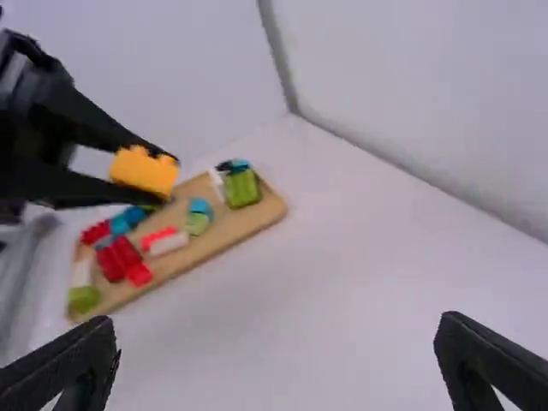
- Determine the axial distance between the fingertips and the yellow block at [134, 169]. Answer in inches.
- 3.7 inches
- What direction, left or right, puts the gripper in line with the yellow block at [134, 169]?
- Left
